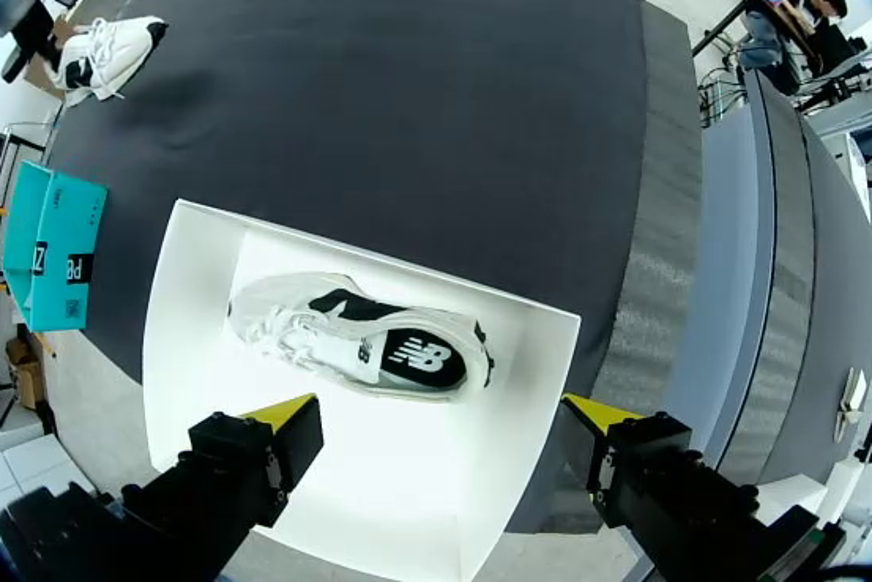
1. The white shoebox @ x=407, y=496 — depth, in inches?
Approximately 14.2 in.
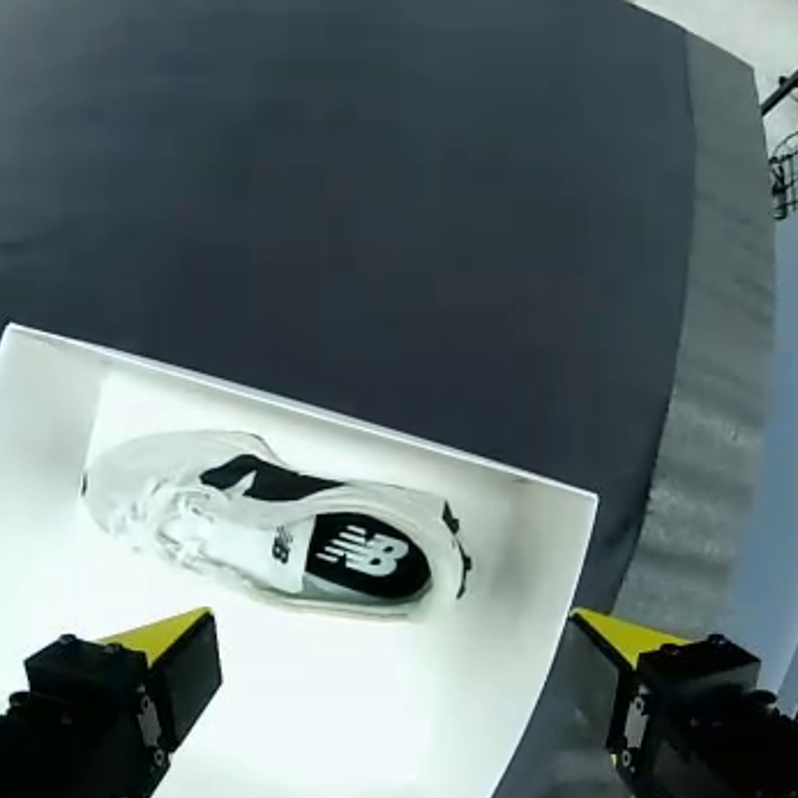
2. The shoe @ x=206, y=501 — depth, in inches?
Approximately 11.4 in.
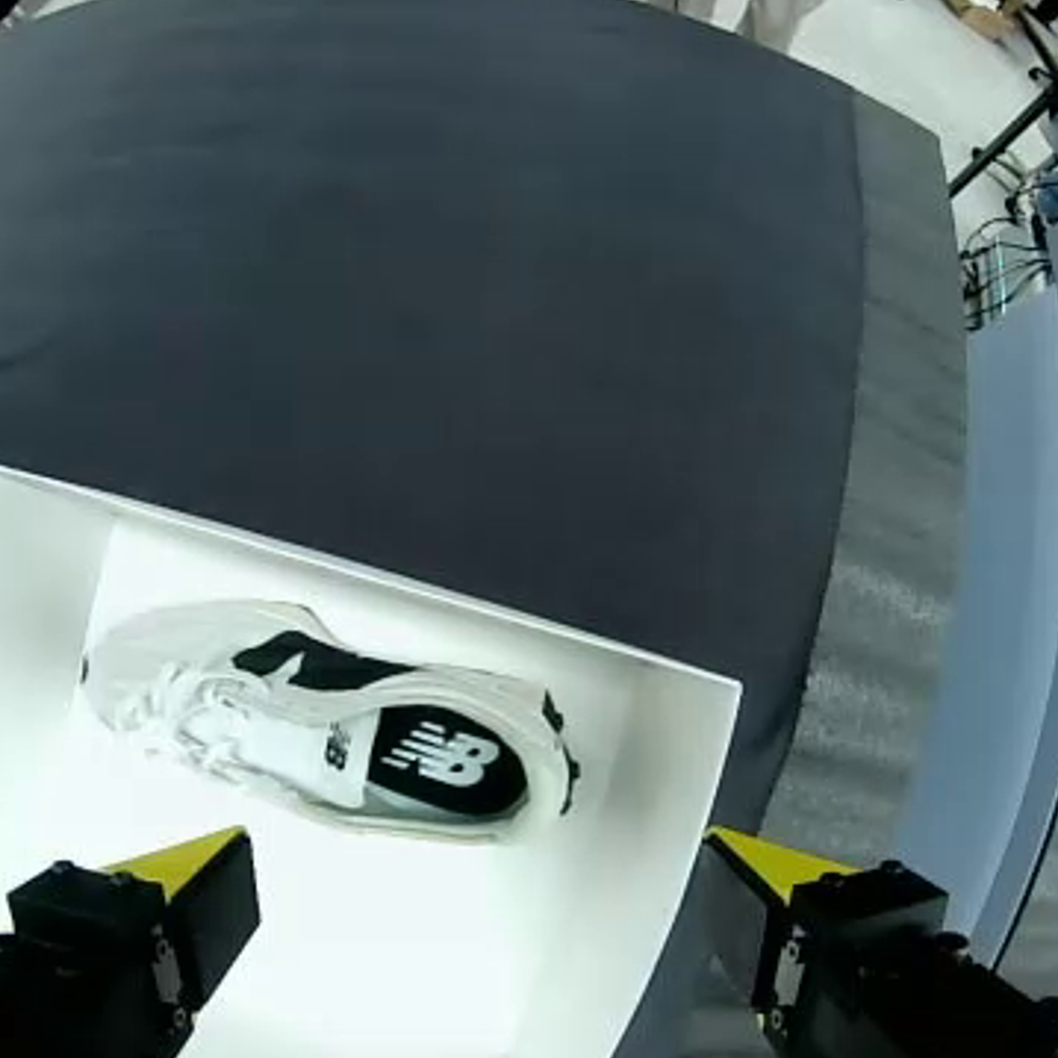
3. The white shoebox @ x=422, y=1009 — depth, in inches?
Approximately 14.3 in.
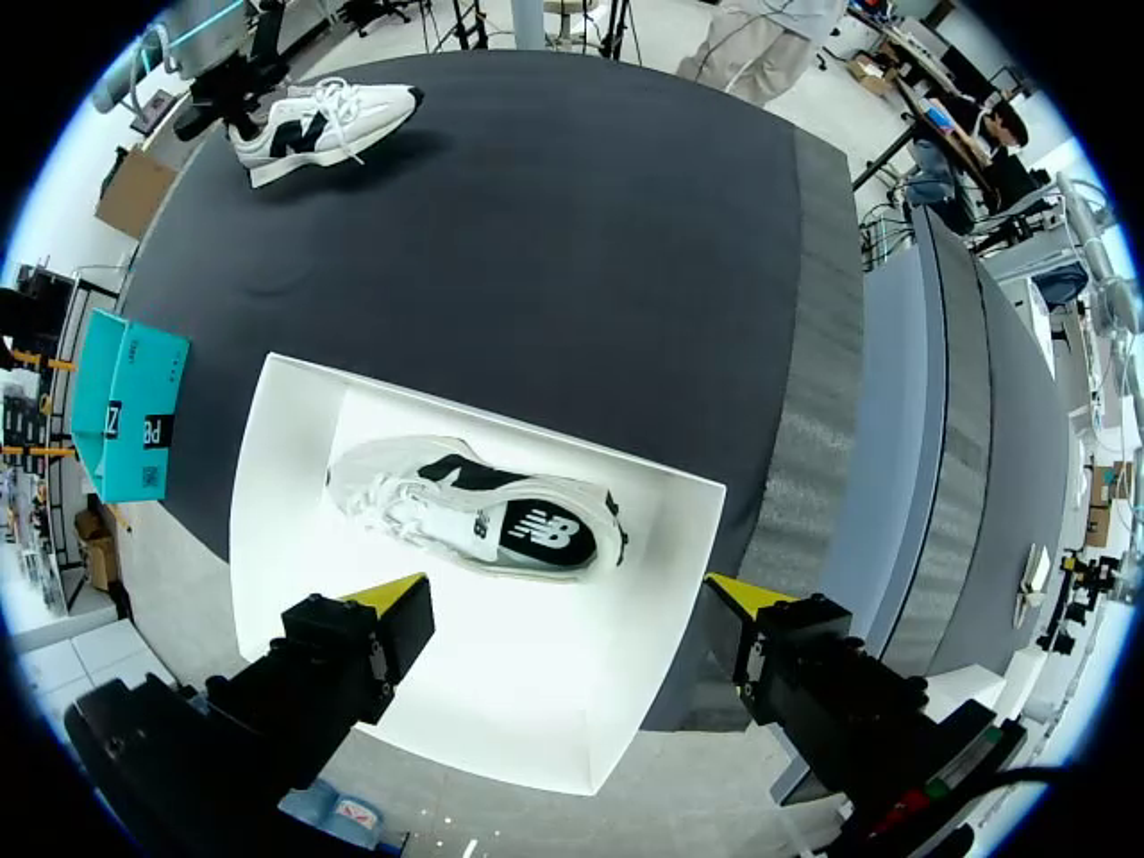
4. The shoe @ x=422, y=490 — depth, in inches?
Approximately 11.4 in.
